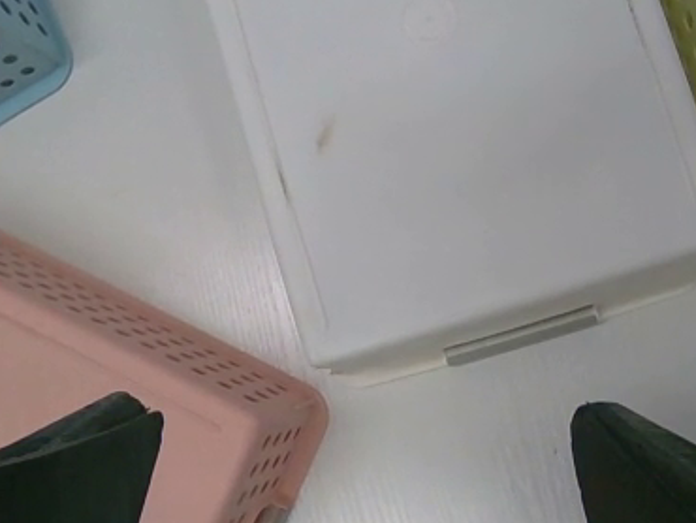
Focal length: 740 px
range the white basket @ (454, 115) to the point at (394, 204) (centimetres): 4.7
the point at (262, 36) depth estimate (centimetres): 34.7
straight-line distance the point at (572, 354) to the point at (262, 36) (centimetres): 22.3
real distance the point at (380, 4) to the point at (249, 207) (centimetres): 14.3
